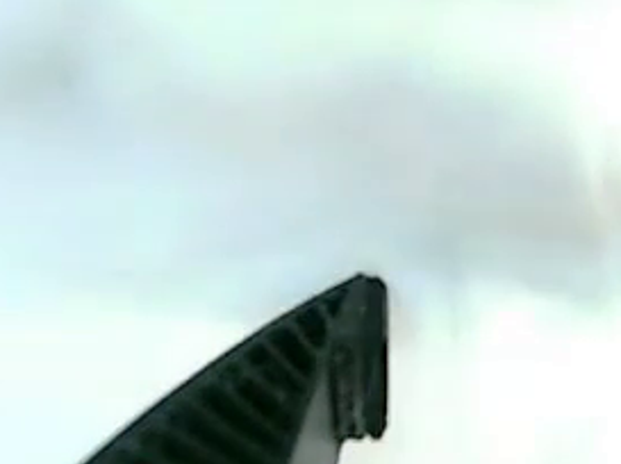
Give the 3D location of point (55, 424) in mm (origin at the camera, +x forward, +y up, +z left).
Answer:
(147, -26, 34)

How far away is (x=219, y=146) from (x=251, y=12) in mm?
18

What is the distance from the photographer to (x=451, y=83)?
0.13 metres

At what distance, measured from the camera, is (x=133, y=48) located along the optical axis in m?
0.14

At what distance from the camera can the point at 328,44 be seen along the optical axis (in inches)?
5.18

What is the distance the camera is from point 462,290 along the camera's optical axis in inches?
5.47

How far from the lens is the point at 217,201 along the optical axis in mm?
141

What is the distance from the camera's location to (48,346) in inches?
5.78

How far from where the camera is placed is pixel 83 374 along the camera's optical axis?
0.15 meters

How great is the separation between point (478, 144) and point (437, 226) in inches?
0.50

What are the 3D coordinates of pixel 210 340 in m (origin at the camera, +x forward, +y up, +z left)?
(0.144, -0.015, 0.013)

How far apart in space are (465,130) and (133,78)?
0.143 ft

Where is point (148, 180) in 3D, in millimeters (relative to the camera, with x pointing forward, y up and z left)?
(141, 7, 21)

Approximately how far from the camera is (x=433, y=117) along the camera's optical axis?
0.13 meters

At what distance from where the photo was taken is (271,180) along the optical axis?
0.14 meters
